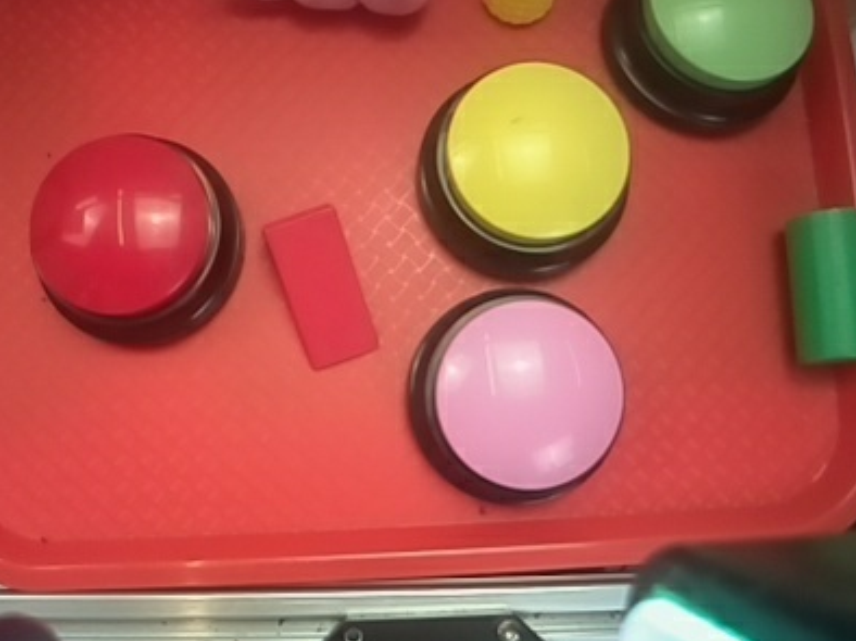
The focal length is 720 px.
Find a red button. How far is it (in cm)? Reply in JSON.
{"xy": [122, 227], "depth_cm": 26.6}
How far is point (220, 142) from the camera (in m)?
0.304
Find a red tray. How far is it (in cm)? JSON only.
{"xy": [83, 461], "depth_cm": 29.7}
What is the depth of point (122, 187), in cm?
26.6
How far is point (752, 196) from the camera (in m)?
0.308
